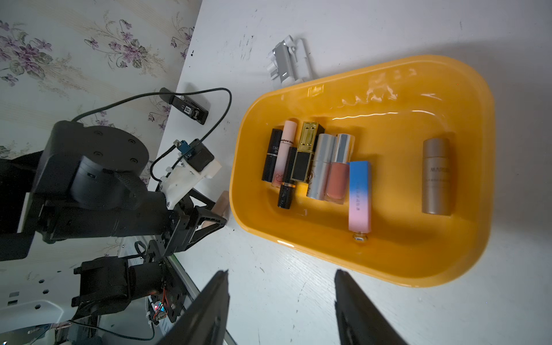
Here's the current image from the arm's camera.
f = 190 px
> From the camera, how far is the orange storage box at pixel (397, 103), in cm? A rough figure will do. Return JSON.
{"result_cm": 20}
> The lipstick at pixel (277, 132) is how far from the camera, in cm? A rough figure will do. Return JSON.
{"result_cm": 29}
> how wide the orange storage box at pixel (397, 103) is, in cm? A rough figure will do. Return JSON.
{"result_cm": 17}
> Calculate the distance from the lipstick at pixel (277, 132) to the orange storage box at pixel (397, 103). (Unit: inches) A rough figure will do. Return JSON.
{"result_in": 6}
